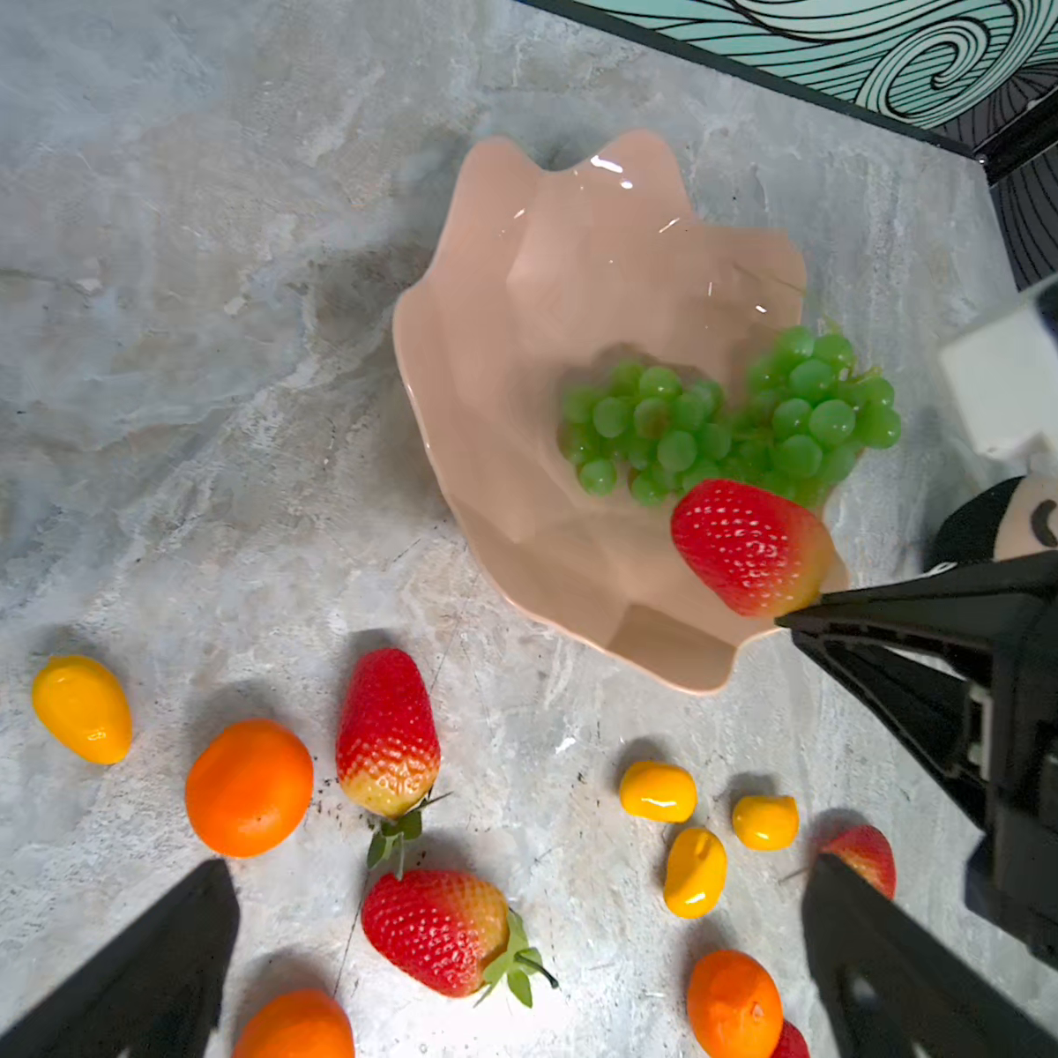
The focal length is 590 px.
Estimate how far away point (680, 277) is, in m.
0.335
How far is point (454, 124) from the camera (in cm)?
33.5
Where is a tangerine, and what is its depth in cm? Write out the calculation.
Position in the image: (249, 780)
Edge pixels: (208, 747), (292, 831)
Size in the image = √((292 - 208)² + (831 - 747)²) = 119 px
Actual size ≈ 4.1 cm
Distance from the camera = focal length · actual size / size in the image = 590 · 4.1 / 119 = 20.3 cm
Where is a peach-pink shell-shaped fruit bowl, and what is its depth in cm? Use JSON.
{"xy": [577, 273], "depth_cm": 32.1}
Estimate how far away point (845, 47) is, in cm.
48.1
